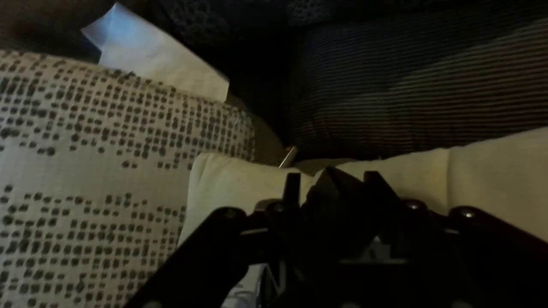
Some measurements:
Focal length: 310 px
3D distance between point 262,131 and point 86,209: 269 millimeters
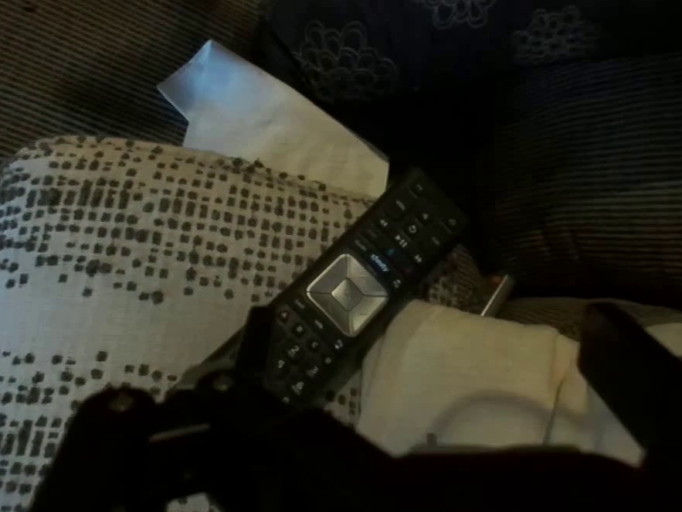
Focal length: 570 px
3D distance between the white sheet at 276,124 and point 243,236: 189 millimeters
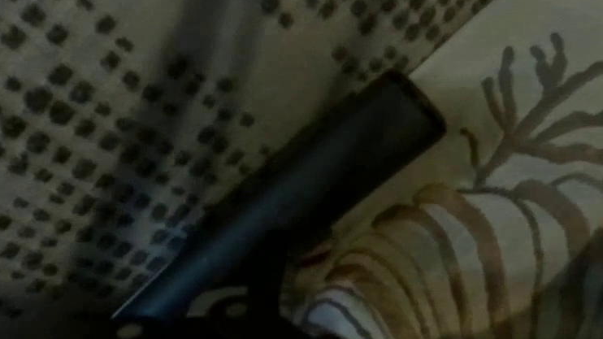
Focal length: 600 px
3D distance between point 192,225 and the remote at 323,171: 47 millimeters
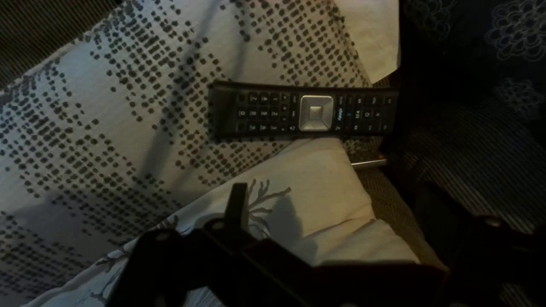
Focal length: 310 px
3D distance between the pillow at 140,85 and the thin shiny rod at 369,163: 344 millimeters
